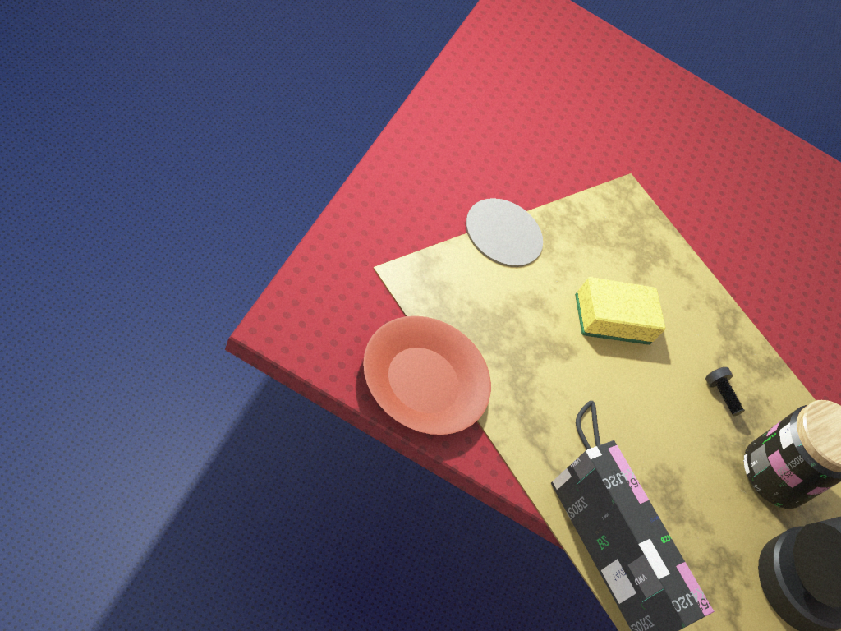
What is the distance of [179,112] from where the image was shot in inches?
76.39

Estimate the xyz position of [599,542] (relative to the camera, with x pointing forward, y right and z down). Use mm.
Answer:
(979, 177, 226)

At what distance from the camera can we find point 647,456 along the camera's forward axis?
1090mm

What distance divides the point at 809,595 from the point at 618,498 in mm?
249

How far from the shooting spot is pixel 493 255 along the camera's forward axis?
117.0cm

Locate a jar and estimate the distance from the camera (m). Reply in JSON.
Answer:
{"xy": [797, 456], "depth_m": 1.045}

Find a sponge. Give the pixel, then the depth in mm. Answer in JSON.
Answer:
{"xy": [619, 311], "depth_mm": 1141}

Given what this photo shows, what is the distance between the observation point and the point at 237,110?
1995 mm

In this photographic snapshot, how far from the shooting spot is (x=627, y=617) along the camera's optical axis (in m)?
0.97

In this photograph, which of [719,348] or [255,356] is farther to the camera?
[719,348]

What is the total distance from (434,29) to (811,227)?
1204mm

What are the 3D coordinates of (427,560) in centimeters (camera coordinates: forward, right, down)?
(160.2, 1.1, 39.8)

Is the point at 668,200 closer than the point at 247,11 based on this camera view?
Yes

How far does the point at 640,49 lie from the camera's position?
151.0cm

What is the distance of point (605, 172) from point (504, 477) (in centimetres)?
50.4

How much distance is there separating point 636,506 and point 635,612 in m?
0.10

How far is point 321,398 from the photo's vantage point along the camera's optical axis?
100.8 cm

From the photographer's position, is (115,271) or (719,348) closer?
(719,348)

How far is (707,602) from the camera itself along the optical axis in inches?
36.09
